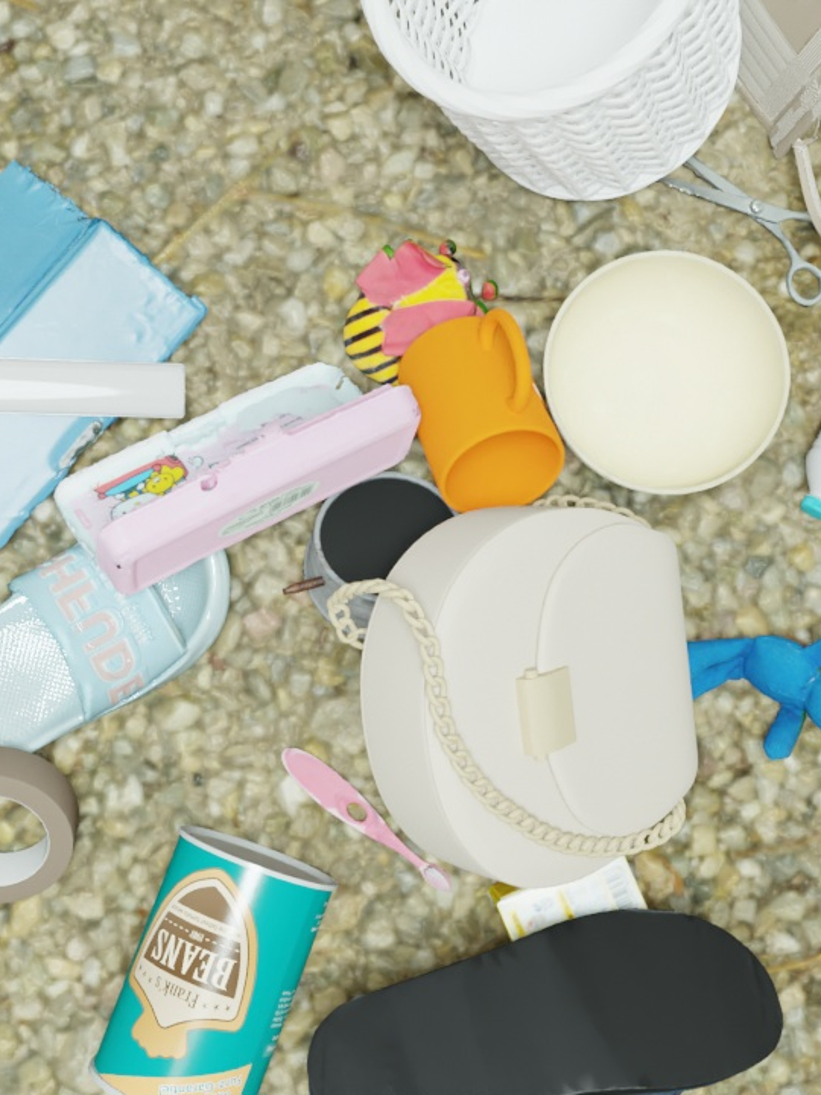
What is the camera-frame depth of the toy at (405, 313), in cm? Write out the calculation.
Edges: (345, 354), (462, 264)
True size parallel to the image plane: about 9.4 cm
Apparent size = sqrt((462 - 345)^2 + (354 - 264)^2) = 148 px
Focal length: about 1400 px
Distance from the camera = focal length * true size / apparent size = 1400 * 9.4 / 148 = 88.9 cm
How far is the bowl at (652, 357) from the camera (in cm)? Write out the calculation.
Edges: (542, 373), (791, 373)
True size parallel to the image plane: about 15.7 cm
Apparent size = 791 - 542 = 249 px
Distance from the camera = focal length * true size / apparent size = 1400 * 15.7 / 249 = 88.3 cm
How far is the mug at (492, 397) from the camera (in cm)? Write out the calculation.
Edges: (446, 321), (516, 505)
True size parallel to the image plane: about 11.8 cm
Apparent size = sqrt((516 - 446)^2 + (505 - 321)^2) = 197 px
Distance from the camera = focal length * true size / apparent size = 1400 * 11.8 / 197 = 83.9 cm
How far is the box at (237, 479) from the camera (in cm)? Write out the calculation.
Edges: (82, 544), (405, 387)
True size parallel to the image plane: about 21.1 cm
Apparent size = sqrt((405 - 82)^2 + (544 - 387)^2) = 359 px
Distance from the camera = focal length * true size / apparent size = 1400 * 21.1 / 359 = 82.3 cm
